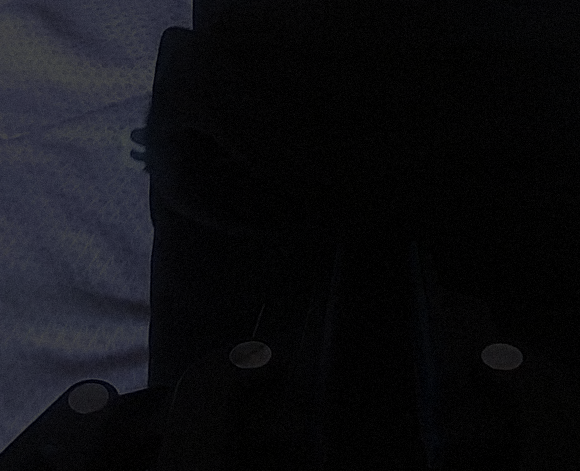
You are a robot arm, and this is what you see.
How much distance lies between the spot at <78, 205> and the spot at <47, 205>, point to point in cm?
1.4 cm
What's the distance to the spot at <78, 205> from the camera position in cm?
18.4 cm
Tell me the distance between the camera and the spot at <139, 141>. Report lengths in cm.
19.5 cm
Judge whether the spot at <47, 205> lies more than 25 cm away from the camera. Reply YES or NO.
NO
